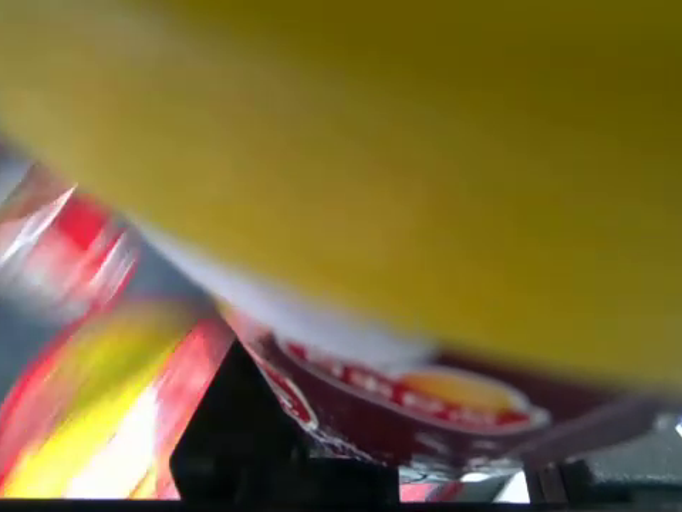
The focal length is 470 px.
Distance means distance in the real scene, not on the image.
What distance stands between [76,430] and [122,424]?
17 mm

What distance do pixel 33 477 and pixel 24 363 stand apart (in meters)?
0.17

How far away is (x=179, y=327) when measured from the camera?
0.21m

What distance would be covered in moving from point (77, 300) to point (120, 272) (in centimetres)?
3.3

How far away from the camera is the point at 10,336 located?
1.074ft

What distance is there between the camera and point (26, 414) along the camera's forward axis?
7.46 inches

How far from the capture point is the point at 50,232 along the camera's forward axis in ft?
0.89

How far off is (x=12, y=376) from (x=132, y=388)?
0.17 m

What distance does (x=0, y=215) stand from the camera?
0.26 m

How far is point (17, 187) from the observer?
26.5 cm

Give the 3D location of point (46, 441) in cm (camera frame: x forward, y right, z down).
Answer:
(18.5, -11.4, 7.2)

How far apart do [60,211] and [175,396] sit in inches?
5.51

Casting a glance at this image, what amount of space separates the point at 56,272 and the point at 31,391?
123 millimetres

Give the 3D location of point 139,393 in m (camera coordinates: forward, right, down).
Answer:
(0.196, -0.083, 0.057)

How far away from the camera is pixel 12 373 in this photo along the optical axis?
313mm

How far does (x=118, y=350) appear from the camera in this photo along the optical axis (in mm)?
205

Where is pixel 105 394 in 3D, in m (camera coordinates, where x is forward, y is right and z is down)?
(0.195, -0.096, 0.057)

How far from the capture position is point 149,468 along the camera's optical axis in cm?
18.3
